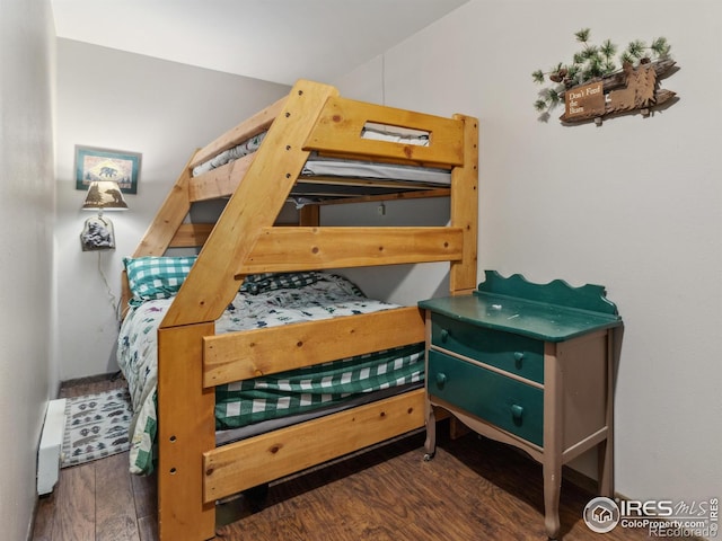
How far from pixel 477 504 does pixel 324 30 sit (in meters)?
2.70

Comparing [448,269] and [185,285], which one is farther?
[448,269]

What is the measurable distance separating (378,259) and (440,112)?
47.0 inches

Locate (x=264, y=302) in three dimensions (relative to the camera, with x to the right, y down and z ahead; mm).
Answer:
(-594, 198, 2584)

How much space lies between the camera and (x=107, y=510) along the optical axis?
1666mm

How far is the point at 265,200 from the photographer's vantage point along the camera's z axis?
1515 mm

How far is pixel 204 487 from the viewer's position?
1.45 meters

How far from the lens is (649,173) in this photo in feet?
5.09

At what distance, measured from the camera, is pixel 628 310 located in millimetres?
1638

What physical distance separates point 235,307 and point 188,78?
6.41ft

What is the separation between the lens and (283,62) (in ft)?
10.3

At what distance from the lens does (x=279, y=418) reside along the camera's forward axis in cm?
161

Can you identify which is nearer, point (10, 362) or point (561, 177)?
point (10, 362)

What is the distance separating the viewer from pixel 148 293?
274 cm

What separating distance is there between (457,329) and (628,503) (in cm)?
93

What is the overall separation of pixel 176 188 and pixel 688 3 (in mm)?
3046

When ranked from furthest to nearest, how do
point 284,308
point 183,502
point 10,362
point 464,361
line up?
point 284,308
point 464,361
point 183,502
point 10,362

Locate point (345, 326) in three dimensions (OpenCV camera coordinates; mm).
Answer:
(-63, 231, 1734)

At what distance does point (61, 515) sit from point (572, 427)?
6.46ft

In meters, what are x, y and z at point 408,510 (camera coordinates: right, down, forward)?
(0.19, 0.93, 1.63)

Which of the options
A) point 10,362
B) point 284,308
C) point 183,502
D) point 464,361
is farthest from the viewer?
point 284,308

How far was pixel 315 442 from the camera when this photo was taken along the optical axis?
1664 millimetres

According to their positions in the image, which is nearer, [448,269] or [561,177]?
[561,177]
